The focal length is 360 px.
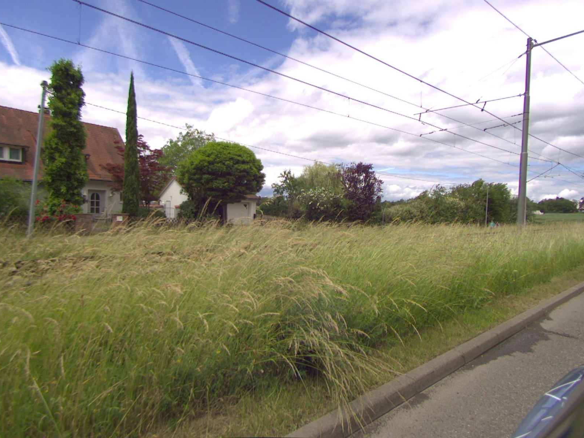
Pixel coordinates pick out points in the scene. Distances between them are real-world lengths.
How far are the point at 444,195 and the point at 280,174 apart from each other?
68.5ft

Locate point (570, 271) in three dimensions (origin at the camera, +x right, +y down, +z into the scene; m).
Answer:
(7.07, 1.30, 9.81)

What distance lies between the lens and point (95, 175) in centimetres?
2728

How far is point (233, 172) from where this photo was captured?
23087 millimetres

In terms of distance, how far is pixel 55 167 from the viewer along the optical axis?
701 inches

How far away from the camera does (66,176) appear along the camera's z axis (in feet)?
60.7

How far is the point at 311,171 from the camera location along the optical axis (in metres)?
70.8

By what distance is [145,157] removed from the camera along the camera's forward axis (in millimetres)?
26220

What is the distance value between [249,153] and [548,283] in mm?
19098

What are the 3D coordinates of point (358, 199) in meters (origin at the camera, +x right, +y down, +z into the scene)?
(6.14, -1.80, 34.35)

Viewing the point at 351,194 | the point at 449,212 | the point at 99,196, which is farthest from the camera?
the point at 449,212

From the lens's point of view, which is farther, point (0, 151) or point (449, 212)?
point (449, 212)

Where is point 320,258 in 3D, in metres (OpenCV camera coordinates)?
(0.43, 0.59, 5.64)

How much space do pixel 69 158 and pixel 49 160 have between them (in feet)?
3.14

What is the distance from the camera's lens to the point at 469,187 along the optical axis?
2242 inches

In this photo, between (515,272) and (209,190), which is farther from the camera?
(209,190)

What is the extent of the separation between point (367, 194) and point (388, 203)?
2.57 m

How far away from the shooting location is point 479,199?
51601 mm

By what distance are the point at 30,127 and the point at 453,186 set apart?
164 feet

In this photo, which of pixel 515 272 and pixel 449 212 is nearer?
pixel 515 272

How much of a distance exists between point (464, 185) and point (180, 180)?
41291 millimetres

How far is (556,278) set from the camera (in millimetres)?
8519

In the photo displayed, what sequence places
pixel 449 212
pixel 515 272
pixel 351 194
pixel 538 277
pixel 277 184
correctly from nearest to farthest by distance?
pixel 515 272 → pixel 538 277 → pixel 351 194 → pixel 277 184 → pixel 449 212
